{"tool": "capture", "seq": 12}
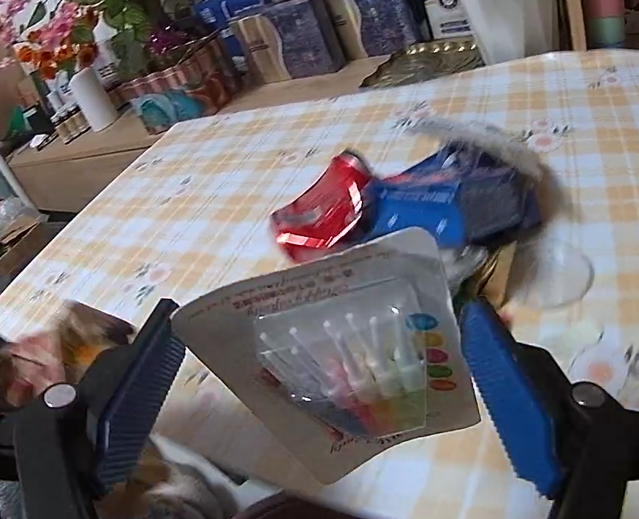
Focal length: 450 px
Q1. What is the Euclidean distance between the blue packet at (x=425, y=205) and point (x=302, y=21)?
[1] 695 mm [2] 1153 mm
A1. 1

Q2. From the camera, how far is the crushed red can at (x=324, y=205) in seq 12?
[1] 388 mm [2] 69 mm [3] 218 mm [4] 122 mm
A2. 1

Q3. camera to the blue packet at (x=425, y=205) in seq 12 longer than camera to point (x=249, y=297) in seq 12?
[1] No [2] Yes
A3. 2

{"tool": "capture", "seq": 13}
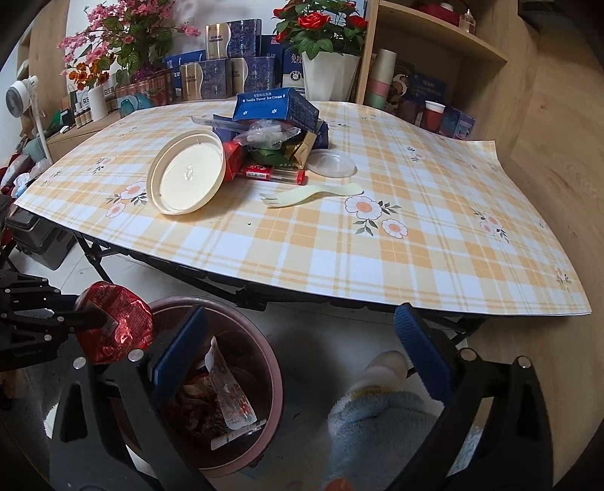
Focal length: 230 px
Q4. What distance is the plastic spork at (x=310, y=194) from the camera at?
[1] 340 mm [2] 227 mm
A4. 2

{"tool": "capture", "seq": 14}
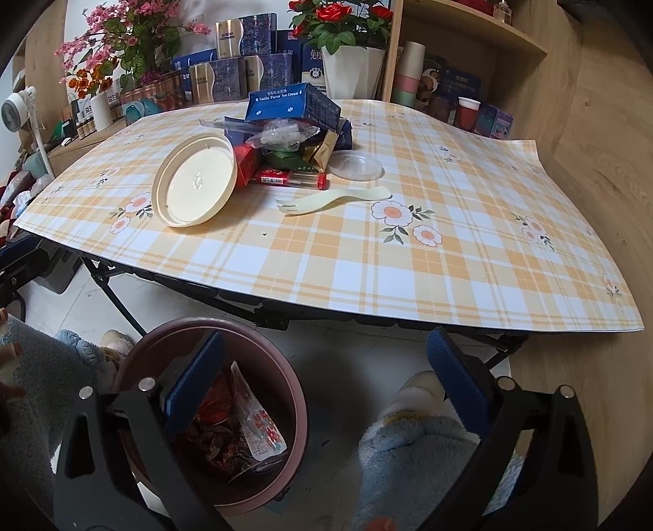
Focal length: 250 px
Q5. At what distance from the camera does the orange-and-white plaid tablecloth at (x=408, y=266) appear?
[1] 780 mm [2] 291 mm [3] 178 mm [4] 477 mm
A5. 3

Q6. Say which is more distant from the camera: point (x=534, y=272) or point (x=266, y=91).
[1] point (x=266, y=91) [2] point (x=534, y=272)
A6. 1

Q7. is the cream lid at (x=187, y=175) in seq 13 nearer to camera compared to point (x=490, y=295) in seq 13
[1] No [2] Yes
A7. 1

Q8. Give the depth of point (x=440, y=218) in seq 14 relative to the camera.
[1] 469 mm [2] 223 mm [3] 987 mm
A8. 2

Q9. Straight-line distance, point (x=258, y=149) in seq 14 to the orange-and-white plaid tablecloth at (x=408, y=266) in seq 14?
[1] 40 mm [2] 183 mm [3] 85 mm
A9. 2

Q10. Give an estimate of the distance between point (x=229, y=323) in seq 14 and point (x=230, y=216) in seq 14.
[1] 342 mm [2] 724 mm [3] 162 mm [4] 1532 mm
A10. 3

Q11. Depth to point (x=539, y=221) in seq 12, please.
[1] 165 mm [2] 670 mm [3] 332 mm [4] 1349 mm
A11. 3

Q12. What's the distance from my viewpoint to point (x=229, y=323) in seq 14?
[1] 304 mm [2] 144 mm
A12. 1

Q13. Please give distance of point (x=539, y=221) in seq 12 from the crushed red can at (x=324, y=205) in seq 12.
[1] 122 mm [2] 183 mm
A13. 2

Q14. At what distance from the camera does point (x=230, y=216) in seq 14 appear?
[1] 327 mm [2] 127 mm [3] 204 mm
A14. 3

